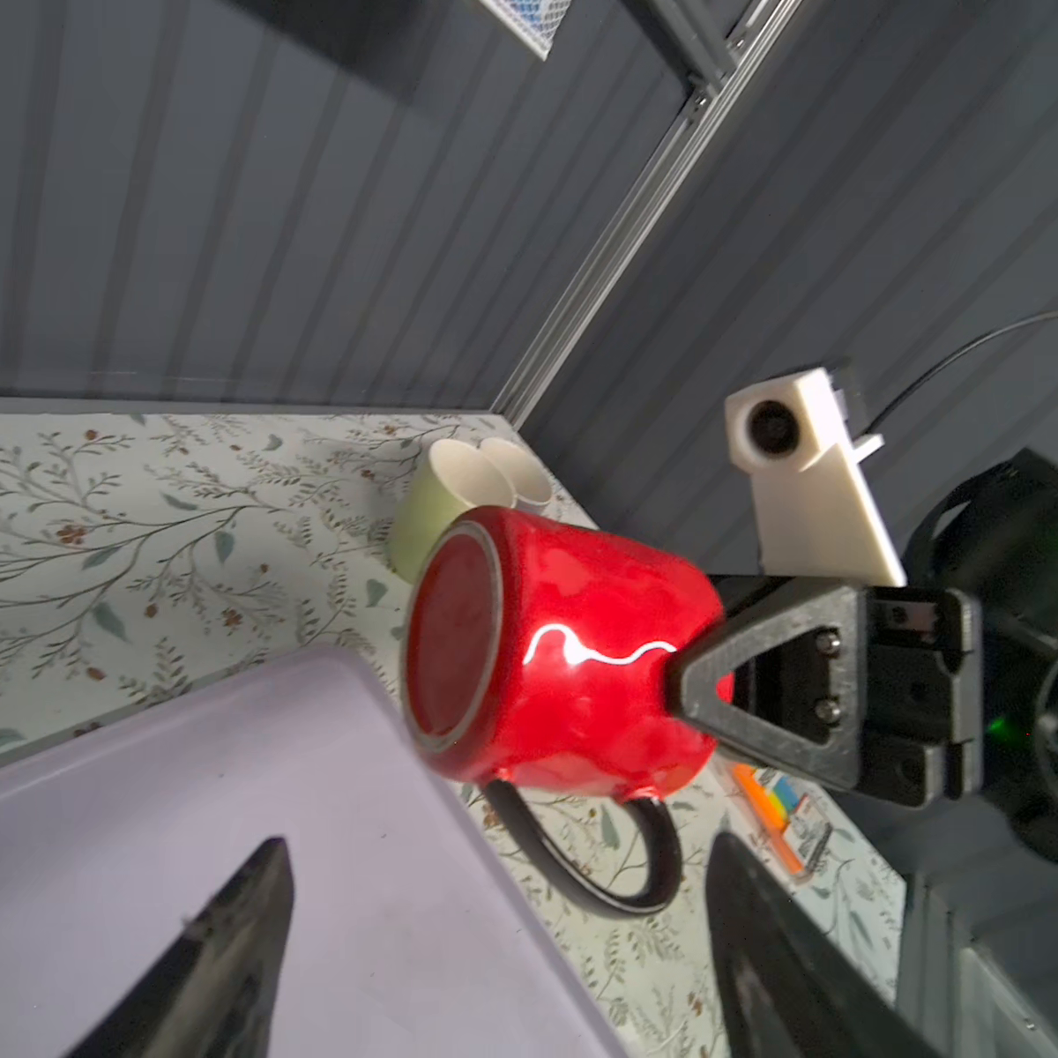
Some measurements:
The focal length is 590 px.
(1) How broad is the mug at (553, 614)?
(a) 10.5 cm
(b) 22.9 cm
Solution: (a) 10.5 cm
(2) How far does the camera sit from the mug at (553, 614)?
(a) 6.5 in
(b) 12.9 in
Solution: (a) 6.5 in
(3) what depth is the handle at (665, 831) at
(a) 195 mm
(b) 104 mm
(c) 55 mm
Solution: (a) 195 mm
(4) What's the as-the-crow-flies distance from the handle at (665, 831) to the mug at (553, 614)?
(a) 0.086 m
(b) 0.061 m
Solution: (a) 0.086 m
